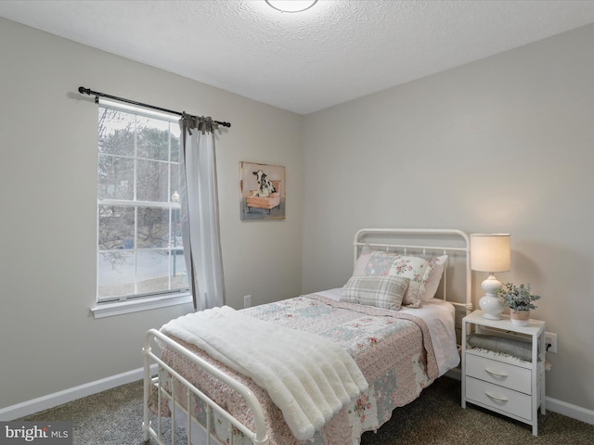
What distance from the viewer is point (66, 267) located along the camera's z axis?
7.51 feet

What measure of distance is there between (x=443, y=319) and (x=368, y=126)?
1.90m

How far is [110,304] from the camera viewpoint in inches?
98.0

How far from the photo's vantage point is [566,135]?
217 cm

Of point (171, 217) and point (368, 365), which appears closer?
point (368, 365)

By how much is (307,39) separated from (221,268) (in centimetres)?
194

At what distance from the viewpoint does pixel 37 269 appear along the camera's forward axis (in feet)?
7.14

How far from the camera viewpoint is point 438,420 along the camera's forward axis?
2078mm

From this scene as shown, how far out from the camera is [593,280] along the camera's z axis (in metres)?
2.08

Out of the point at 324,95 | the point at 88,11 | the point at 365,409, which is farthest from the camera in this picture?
the point at 324,95

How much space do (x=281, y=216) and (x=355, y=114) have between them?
1.31 meters

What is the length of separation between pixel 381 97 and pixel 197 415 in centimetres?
291

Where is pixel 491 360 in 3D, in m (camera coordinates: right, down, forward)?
(1.24, 0.88, 2.12)

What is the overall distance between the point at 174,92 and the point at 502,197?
8.95ft

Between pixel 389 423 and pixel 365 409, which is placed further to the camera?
pixel 389 423

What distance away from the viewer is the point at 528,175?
2.32 m

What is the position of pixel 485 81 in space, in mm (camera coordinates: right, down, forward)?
(1433, -1074, 2518)

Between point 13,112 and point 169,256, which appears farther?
point 169,256

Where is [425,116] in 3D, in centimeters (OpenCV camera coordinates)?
(111, -91, 286)

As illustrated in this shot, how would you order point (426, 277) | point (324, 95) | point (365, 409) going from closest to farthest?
point (365, 409), point (426, 277), point (324, 95)

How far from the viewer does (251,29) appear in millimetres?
2135

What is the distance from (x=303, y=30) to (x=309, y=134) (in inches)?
66.4

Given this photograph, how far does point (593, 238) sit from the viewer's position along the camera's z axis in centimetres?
207
